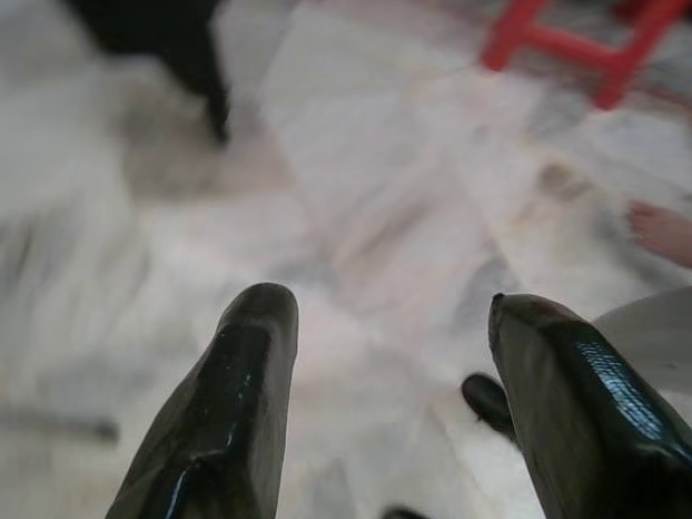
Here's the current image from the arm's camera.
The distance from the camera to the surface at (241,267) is 87.1 cm.
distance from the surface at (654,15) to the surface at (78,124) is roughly 116.7 cm
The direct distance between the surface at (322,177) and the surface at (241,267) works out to 24.8 cm.
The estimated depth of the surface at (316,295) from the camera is 85.7 cm.
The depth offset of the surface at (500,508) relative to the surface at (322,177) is -21.6 cm.
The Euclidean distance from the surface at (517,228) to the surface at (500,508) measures 51.3 cm.
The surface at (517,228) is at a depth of 91.5 cm.
